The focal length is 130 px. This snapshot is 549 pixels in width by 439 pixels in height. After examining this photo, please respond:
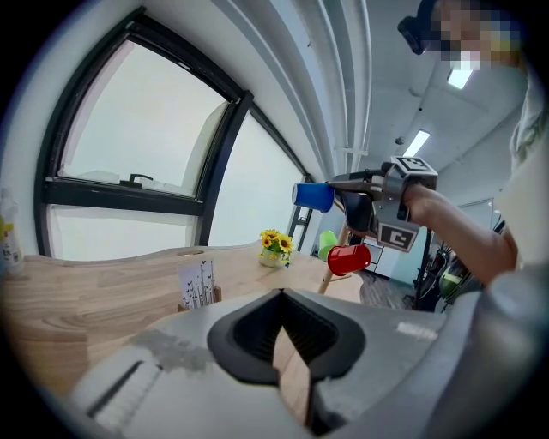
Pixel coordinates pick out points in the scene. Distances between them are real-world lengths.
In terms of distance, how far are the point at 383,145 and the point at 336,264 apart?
3739 mm

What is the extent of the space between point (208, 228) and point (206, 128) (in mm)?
667

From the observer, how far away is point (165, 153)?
0.524 metres

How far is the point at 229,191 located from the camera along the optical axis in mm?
1002

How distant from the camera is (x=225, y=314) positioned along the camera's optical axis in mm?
61

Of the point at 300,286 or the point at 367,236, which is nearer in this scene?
the point at 367,236

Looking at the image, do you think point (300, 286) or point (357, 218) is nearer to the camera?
point (357, 218)

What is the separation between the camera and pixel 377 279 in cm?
299.6

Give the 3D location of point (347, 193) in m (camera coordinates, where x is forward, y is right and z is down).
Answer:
(0.234, 0.136, -0.058)

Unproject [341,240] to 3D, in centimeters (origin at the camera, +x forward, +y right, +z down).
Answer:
(31.2, 16.3, 4.6)

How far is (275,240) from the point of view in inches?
21.85

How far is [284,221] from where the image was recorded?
2061 millimetres

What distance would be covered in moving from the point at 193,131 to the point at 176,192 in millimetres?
389

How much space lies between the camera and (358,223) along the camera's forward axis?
21.5cm

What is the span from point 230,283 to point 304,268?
427 millimetres

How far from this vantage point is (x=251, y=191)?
4.016ft

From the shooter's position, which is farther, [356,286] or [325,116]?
[325,116]
